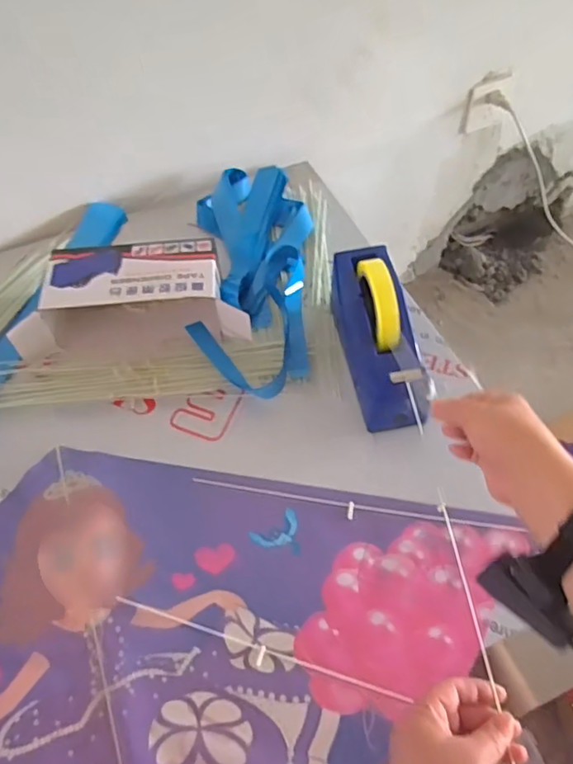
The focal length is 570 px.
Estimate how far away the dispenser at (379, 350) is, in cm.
65.8
